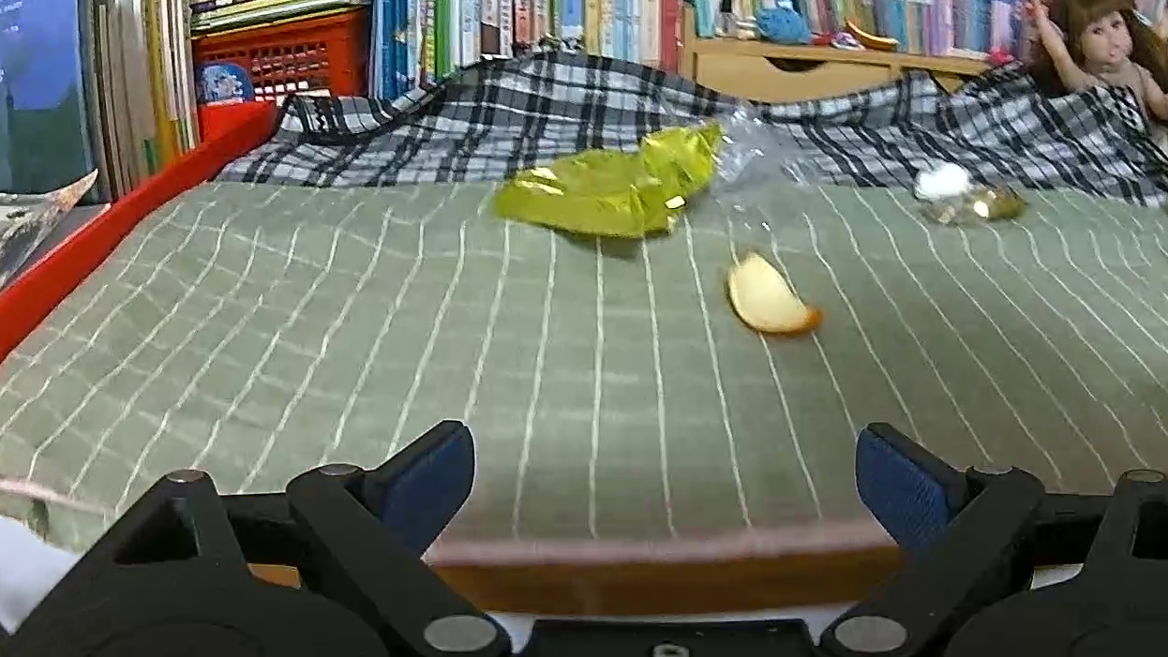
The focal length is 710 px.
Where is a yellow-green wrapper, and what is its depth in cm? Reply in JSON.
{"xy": [598, 193], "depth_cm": 44.7}
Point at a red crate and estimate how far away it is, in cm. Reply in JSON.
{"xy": [311, 53], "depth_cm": 68.8}
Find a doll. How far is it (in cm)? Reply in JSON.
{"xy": [1093, 37], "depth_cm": 67.4}
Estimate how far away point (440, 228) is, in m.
0.47
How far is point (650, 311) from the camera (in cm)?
40.7
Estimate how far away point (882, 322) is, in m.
0.40
